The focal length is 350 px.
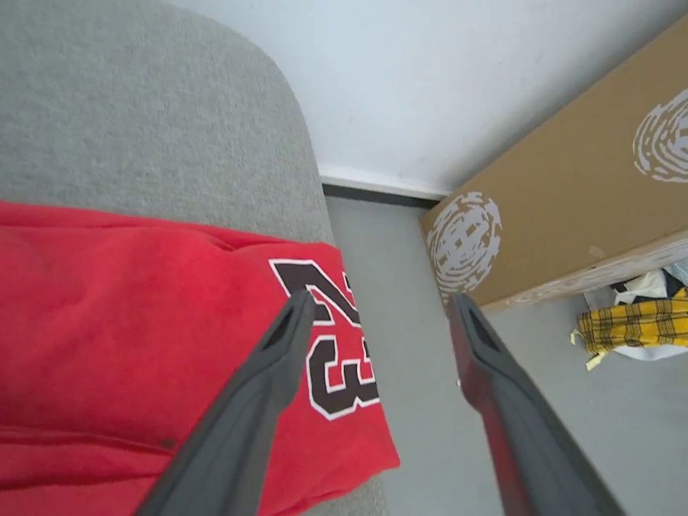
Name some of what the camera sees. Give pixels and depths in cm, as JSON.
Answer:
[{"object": "long cardboard box", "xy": [605, 179], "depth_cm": 47.0}, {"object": "floor", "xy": [397, 301], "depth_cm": 72.4}, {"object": "garment", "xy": [103, 322], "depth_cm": 13.7}]

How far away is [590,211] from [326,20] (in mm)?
446

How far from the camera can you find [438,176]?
76.3 cm

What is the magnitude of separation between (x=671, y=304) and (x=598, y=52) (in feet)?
2.886

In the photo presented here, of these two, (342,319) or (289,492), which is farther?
(342,319)

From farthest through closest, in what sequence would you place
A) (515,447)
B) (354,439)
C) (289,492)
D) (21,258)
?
(354,439)
(289,492)
(21,258)
(515,447)

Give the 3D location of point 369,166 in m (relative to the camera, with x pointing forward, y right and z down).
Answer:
(0.689, 0.050, -0.178)

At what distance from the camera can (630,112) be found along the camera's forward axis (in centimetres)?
43.8

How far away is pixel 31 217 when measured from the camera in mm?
154

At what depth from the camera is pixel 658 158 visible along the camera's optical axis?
409 millimetres

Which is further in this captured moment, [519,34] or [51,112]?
[519,34]

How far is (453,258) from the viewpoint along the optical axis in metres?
0.752

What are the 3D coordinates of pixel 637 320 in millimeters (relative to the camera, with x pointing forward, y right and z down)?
(982, 897, 193)

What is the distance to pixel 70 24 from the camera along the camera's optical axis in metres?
0.243

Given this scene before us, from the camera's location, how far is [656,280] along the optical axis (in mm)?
935

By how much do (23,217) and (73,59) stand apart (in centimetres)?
13.8

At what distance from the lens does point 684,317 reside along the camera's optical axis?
932 millimetres

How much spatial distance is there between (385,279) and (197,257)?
22.84 inches
